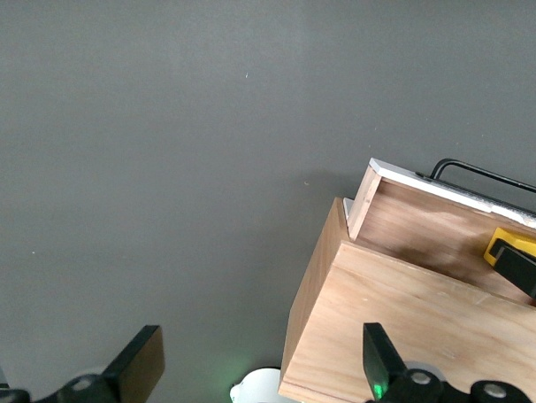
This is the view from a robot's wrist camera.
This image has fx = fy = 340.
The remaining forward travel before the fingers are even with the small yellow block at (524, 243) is 10.3in.
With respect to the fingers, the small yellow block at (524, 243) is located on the right.
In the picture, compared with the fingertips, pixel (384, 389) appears lower.
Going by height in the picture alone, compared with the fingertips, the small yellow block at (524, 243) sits higher.
